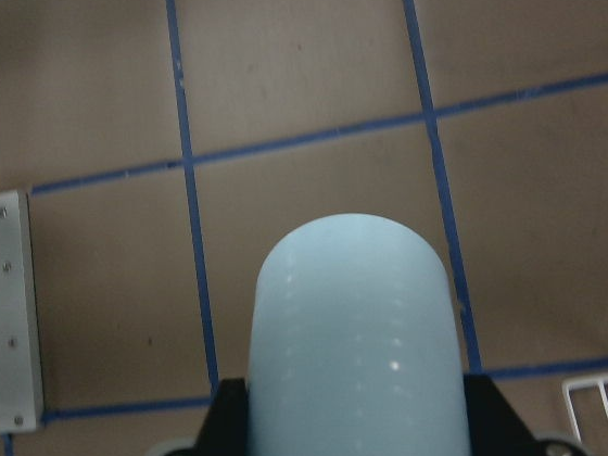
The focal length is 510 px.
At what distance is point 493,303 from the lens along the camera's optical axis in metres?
0.430

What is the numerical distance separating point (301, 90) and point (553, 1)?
238 mm

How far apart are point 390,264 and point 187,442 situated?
411mm

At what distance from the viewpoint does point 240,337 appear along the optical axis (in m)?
0.481

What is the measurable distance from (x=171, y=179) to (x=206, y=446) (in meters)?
0.423

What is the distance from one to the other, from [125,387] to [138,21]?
0.378 metres

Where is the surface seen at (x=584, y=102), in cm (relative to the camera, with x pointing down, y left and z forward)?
(-10.7, -24.0, 42.4)

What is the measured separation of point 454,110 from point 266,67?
18.6cm

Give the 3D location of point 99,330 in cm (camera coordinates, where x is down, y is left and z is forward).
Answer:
(10.4, 20.7, 51.8)

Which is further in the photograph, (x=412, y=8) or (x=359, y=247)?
(x=412, y=8)

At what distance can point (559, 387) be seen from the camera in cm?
41.2

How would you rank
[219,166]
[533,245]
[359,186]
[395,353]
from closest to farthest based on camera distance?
1. [395,353]
2. [533,245]
3. [359,186]
4. [219,166]

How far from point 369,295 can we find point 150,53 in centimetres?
47.3

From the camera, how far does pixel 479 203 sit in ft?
1.440

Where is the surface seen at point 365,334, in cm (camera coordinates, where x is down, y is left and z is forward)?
(2.8, -1.6, 13.2)

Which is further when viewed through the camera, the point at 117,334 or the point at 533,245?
the point at 117,334

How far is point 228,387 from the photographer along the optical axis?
14.9 cm

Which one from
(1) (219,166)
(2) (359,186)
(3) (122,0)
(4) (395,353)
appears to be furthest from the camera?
(3) (122,0)

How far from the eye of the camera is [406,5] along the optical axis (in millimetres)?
468

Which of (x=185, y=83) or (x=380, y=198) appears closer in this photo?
(x=380, y=198)

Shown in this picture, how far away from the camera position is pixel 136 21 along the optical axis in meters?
0.537

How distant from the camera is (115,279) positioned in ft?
1.699

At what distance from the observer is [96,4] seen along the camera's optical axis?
0.550 metres
